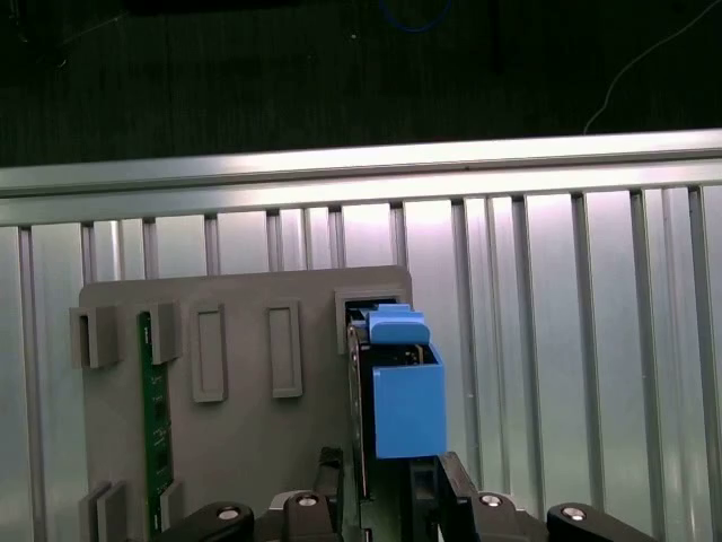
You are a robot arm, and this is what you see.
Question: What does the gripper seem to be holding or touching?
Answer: It seems to be gripping a dark, upright part with a blue block attached to it.

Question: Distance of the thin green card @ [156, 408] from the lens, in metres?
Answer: 0.259 metres.

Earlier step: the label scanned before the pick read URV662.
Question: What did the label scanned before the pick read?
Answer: URV662

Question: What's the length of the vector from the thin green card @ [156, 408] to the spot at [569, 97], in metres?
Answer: 1.170 metres.

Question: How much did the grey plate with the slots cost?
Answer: I can't tell its price from the photo.

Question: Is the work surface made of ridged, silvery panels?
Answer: Yes, it is.

